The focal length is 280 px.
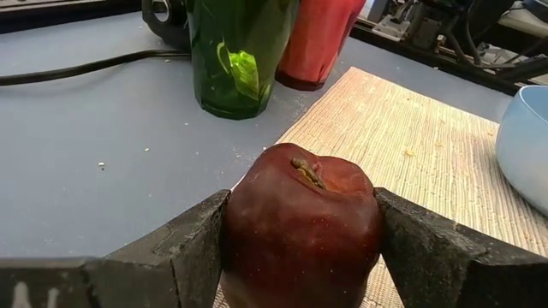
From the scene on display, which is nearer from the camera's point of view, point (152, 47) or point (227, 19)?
point (227, 19)

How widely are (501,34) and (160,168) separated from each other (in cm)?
80.2

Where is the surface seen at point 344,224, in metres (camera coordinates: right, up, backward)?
(0.019, -0.019, -0.078)

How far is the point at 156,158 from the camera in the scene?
0.183m

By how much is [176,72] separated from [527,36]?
75.3 cm

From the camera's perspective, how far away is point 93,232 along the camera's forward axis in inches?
5.40

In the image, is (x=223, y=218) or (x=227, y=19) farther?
(x=227, y=19)

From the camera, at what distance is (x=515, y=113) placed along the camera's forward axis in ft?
0.723

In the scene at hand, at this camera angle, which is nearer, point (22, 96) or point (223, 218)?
point (223, 218)

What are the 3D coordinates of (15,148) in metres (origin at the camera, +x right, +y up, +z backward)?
(-0.158, 0.005, -0.166)

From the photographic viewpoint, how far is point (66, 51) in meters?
0.261

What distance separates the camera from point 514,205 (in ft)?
0.723

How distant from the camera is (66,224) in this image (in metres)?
0.137

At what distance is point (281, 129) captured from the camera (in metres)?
0.236

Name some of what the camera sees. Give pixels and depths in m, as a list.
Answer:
- fruit (301, 224): 0.080 m

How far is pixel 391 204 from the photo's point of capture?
3.52 inches

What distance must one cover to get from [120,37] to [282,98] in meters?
0.198
